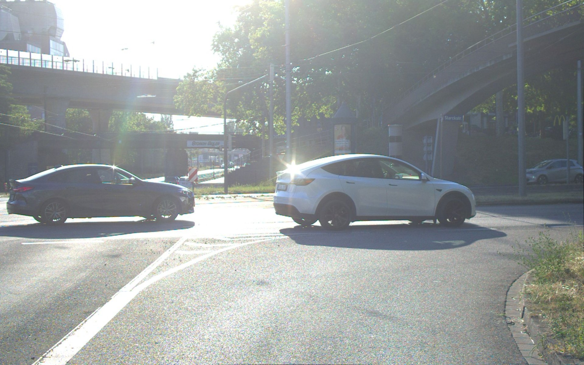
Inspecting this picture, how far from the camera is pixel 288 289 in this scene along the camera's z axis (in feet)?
41.0

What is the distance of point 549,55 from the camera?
50.1 meters

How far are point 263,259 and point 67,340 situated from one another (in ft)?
24.2

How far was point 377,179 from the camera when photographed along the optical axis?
2271cm

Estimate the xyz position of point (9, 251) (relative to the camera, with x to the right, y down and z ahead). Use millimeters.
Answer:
(-4729, 1214, 17551)

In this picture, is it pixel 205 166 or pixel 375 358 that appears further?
pixel 205 166

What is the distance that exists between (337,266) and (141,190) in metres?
10.9

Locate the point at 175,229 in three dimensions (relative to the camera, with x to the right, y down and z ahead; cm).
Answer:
(-249, 111, 2274)

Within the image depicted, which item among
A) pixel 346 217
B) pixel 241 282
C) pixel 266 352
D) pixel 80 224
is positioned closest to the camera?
pixel 266 352

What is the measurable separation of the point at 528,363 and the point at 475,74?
51.9 meters

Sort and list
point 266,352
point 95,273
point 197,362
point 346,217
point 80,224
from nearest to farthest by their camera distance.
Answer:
point 197,362, point 266,352, point 95,273, point 346,217, point 80,224

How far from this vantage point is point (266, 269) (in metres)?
14.7

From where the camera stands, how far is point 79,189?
80.3ft

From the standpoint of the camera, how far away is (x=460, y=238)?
788 inches

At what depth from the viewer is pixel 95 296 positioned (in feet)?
38.2

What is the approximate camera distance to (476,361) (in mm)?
8104

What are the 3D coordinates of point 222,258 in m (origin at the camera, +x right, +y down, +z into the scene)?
(-1.05, 1.23, 16.15)

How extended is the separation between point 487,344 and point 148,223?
16.7m

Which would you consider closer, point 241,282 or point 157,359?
point 157,359

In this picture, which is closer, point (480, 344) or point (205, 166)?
point (480, 344)

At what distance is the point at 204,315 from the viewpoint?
10.3m

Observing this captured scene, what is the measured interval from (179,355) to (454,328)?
2.76 metres

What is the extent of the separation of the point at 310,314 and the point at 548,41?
122 feet
